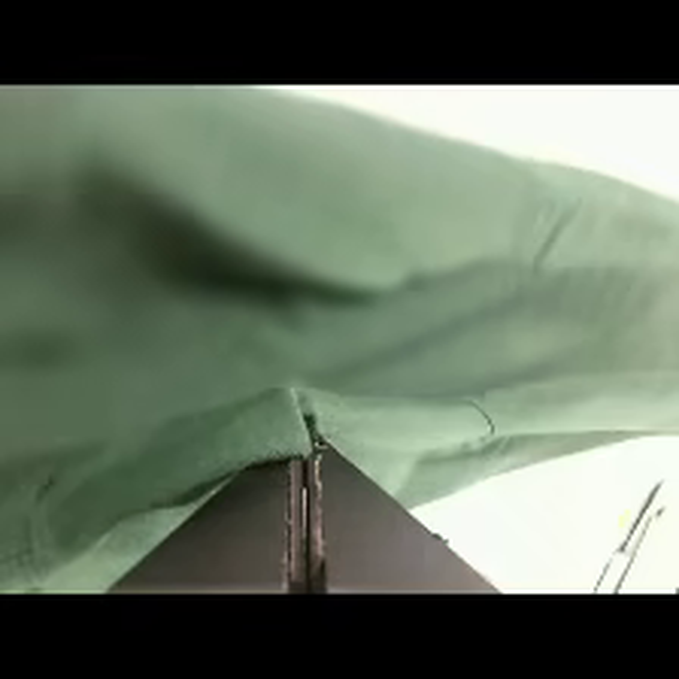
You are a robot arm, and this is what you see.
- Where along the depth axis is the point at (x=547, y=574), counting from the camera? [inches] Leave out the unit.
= 25
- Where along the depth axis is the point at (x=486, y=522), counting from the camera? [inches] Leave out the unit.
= 20
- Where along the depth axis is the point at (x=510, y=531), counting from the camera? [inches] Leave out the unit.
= 21
